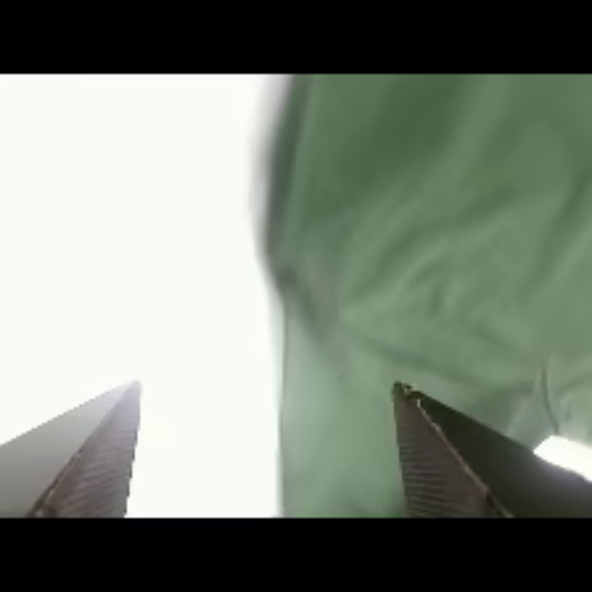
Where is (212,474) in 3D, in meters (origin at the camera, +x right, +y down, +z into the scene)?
(-0.026, 0.070, 0.266)

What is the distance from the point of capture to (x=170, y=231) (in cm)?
19.3

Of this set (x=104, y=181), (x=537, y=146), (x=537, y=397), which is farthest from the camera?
(x=537, y=397)

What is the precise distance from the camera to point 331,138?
0.657 feet

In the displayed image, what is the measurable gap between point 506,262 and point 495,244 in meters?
0.014

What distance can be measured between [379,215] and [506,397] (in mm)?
157

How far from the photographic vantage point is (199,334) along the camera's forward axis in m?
0.220

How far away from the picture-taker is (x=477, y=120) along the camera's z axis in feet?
0.737

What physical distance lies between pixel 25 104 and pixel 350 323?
0.468ft

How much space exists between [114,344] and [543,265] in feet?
0.630

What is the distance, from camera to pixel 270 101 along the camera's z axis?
0.604 feet

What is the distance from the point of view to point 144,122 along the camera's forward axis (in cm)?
17.1

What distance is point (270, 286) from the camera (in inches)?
8.74

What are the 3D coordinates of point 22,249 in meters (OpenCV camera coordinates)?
(-0.070, -0.016, 0.176)

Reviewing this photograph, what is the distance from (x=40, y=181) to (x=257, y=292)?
0.082 m

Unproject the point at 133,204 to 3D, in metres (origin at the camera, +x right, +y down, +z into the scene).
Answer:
(-0.041, -0.029, 0.183)

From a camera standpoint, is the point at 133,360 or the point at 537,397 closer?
the point at 133,360

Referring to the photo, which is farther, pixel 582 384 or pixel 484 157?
pixel 582 384

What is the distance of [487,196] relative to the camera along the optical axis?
24.7cm

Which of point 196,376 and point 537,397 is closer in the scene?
point 196,376

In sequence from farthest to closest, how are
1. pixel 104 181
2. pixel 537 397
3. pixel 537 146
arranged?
pixel 537 397 > pixel 537 146 > pixel 104 181

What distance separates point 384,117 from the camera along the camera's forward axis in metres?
0.205

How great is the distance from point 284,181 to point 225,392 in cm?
8.6
